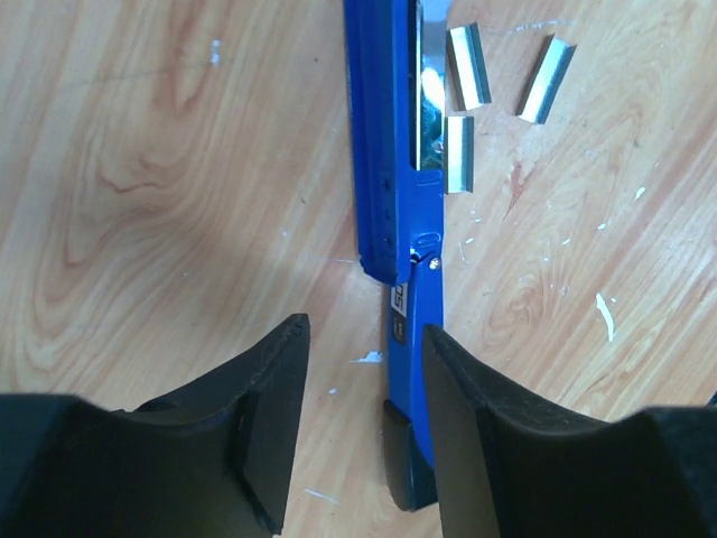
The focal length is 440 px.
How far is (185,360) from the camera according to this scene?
0.710 ft

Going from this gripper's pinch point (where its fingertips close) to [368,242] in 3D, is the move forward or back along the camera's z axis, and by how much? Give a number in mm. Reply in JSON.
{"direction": "forward", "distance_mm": 54}

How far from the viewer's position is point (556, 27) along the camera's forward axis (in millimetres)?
197

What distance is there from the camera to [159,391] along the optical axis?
21.9cm

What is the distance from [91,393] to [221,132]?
14.3 centimetres

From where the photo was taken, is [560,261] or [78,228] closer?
[78,228]

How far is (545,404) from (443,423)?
4.4 centimetres

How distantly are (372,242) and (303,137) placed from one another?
5.6cm

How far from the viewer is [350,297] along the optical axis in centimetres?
22.1

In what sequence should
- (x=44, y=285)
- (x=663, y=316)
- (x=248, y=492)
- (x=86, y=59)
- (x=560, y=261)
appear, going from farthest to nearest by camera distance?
(x=663, y=316), (x=560, y=261), (x=44, y=285), (x=86, y=59), (x=248, y=492)

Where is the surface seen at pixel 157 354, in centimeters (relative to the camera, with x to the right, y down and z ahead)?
(-10.2, 4.0, 21.3)

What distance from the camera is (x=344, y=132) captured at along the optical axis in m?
0.196

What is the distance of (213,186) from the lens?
0.635ft

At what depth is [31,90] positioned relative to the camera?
170 mm

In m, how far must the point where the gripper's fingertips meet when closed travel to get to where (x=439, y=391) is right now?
0.037

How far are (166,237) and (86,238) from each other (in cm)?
3.3

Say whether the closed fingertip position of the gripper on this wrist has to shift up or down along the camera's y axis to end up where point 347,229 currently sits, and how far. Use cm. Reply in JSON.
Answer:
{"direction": "up", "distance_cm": 3.9}

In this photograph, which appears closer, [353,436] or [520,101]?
[520,101]

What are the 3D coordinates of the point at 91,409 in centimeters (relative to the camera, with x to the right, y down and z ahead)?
(-2.6, 1.3, 4.1)

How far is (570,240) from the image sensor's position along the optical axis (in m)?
0.232

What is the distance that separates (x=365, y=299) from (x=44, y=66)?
6.53 inches

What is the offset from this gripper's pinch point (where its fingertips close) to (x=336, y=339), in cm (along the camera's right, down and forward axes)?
(-1.4, 1.6, 7.7)

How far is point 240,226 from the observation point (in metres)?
0.201

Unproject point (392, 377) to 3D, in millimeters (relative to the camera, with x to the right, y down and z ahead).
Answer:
(14, 53, 225)

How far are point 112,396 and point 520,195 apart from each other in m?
0.227

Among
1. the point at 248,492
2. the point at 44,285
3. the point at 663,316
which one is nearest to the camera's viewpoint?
the point at 248,492

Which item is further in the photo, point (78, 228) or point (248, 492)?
point (78, 228)
